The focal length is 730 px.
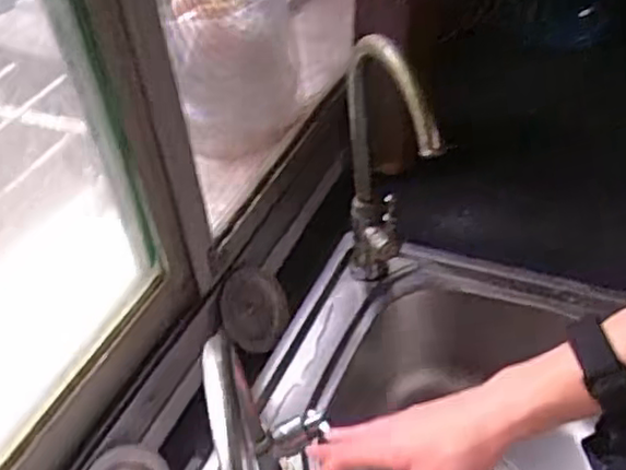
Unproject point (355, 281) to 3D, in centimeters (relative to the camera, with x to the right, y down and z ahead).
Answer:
(4.7, 5.1, 80.2)

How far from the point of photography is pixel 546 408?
1.477 ft

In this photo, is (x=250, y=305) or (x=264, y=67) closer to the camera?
(x=250, y=305)

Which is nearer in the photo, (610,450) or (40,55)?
(610,450)

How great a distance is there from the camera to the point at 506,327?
94.4cm

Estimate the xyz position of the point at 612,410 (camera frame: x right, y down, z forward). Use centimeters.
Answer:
(18.3, 10.7, 44.7)

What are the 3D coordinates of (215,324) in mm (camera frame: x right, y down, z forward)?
(-95, 87, 705)

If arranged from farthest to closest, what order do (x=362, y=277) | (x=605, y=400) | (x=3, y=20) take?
(x=3, y=20) > (x=362, y=277) > (x=605, y=400)

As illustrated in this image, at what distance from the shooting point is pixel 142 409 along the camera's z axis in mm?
650

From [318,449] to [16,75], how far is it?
90.2cm

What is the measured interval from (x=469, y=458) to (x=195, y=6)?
601mm

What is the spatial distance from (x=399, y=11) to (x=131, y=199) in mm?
418

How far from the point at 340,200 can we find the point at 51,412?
1.356 ft

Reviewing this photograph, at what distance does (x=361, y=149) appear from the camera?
700 mm

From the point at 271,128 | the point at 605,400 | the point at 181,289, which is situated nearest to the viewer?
the point at 605,400

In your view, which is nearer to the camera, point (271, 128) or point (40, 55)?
point (271, 128)

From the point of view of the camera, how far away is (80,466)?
1.936ft

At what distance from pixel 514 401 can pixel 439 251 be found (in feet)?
1.171

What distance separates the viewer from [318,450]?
594 millimetres

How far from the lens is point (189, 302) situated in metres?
0.690

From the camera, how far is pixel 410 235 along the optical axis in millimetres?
881

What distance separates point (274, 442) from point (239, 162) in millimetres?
395

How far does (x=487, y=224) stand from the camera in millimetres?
895
